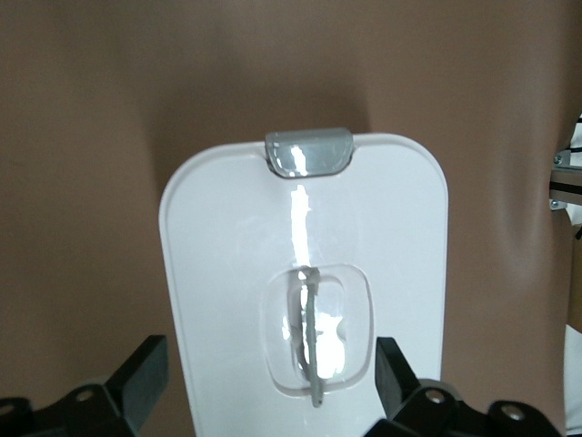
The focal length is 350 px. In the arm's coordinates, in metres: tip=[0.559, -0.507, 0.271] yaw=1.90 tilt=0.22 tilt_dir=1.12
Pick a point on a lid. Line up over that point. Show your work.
Lid: at (296, 266)
Spot straight below the gripper: (257, 264)
Error right in the picture ≈ 0.031 m
Error up in the picture ≈ -0.004 m
Picture right, in the arm's axes = (cos(yaw), sin(yaw)) = (cos(1.90), sin(1.90)) = (-0.323, 0.946)
Picture up, in the arm's axes = (-sin(yaw), cos(yaw)) = (-0.946, -0.323)
Move = error right · picture right + error up · picture up = 0.031 · (-0.323, 0.946) + (-0.004) · (-0.946, -0.323) = (-0.006, 0.031) m
Goal = tip + move = (0.559, -0.507) + (-0.006, 0.031) = (0.553, -0.476) m
Length of the move = √((-0.006)² + 0.031²) = 0.032 m
Lined up before the move (within 0.02 m)? 0.032 ≥ 0.02, so no
